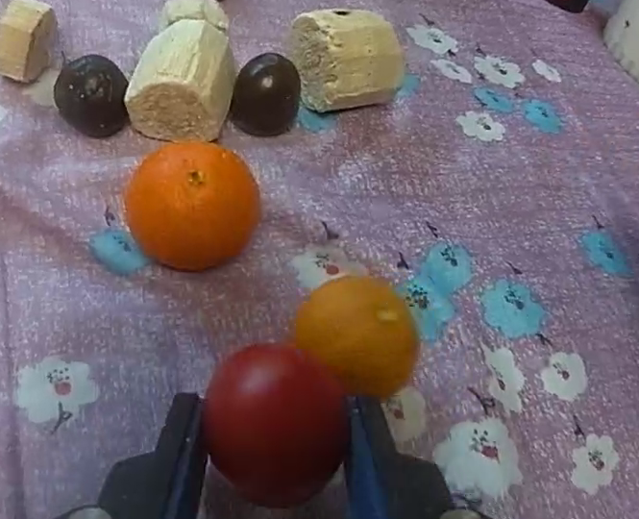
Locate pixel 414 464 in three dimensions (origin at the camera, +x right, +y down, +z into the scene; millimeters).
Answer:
(16, 35, 95)

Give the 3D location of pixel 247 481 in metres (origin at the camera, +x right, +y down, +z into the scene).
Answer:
(-0.013, 0.042, 0.105)

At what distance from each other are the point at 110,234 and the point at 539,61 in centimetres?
23.4

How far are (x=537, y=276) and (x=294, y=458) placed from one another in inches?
4.87

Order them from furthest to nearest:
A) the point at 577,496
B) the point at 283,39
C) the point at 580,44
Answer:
1. the point at 580,44
2. the point at 283,39
3. the point at 577,496

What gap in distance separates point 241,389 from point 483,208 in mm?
133

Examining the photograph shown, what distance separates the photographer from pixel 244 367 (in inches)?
4.25

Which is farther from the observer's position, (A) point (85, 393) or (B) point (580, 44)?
(B) point (580, 44)

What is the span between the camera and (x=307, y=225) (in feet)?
0.576

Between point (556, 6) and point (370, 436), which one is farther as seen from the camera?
point (556, 6)

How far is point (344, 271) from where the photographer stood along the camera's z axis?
0.172m

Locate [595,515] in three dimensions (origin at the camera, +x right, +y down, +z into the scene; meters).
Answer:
(0.083, 0.075, 0.150)

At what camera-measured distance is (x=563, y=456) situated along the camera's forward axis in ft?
0.520

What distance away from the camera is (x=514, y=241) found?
0.202 m

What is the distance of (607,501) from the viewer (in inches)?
6.04

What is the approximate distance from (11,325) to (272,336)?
69mm

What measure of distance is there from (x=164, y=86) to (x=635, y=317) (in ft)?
0.598

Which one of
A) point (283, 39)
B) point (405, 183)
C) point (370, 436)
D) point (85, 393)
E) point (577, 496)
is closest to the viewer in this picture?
point (370, 436)

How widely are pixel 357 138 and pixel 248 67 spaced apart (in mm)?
47

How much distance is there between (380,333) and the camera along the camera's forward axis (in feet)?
0.446

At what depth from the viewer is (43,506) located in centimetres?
11.4

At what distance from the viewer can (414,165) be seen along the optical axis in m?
0.205

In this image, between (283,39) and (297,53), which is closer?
(297,53)
